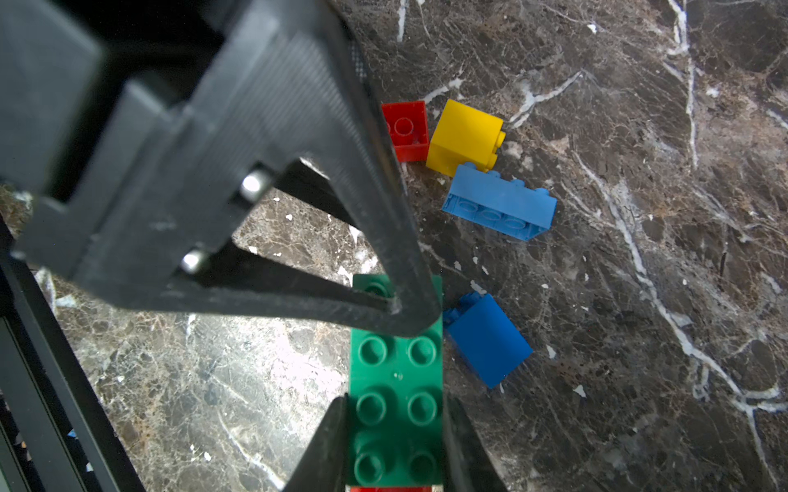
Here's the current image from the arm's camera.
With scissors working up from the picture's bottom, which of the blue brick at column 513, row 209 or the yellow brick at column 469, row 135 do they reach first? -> the blue brick
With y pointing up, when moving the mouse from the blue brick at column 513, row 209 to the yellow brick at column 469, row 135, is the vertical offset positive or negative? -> positive
